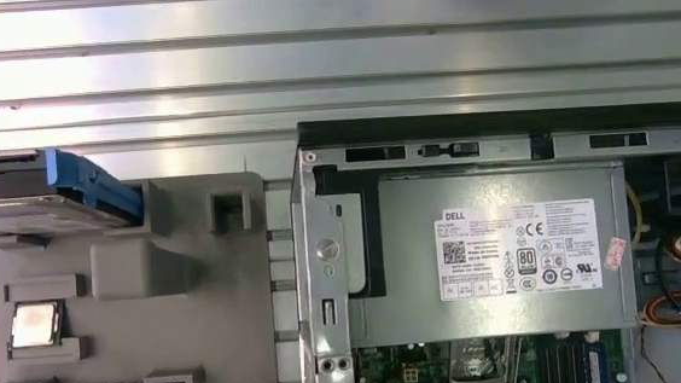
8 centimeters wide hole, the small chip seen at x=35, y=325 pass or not yes
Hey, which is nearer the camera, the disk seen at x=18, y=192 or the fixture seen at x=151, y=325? the disk
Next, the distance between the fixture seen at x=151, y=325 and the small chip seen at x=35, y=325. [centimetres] 8.5 centimeters
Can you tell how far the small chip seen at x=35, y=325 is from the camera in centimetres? 35.4 centimeters
